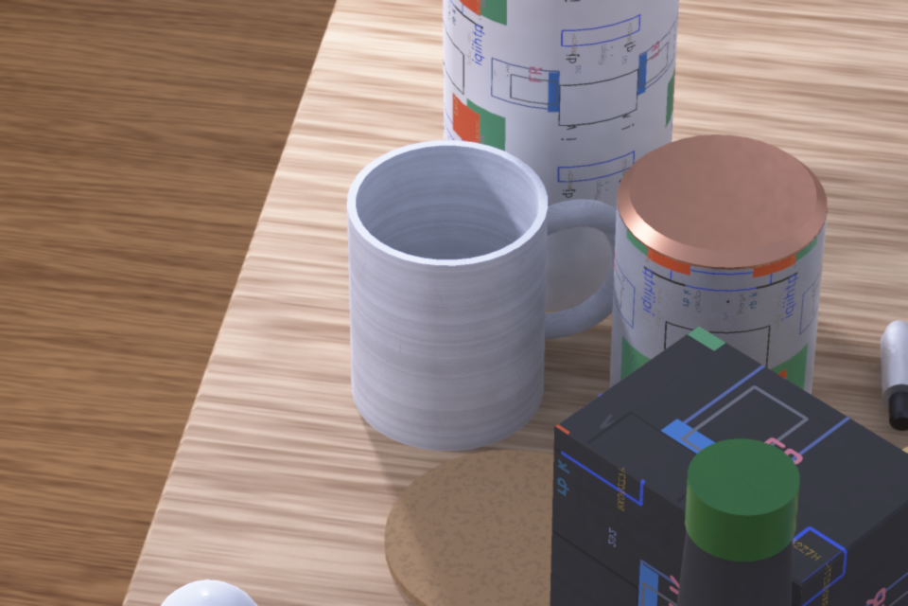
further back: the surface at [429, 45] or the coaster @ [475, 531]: the surface at [429, 45]
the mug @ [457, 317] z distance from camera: 1.23 metres
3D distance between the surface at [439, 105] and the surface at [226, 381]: 0.19 metres
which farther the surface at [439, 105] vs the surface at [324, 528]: the surface at [439, 105]
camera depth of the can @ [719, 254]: 1.18 metres
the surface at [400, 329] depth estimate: 1.24 metres
